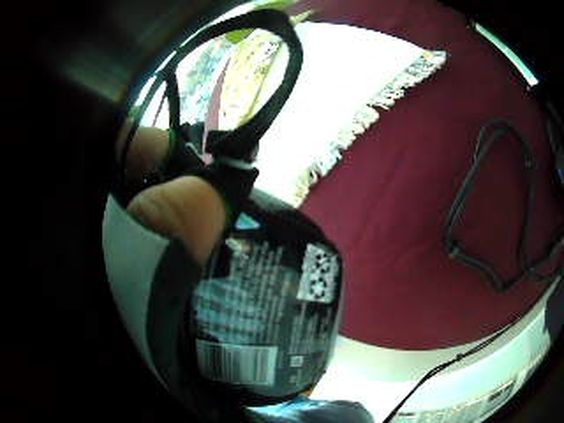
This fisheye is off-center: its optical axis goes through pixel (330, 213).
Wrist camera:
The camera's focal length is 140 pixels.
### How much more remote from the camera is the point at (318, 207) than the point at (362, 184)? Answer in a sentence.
The point at (318, 207) is farther by 3.5 centimetres.

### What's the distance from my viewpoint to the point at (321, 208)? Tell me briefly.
Roughly 15.5 centimetres.

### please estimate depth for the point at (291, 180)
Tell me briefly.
15.2 centimetres or so.

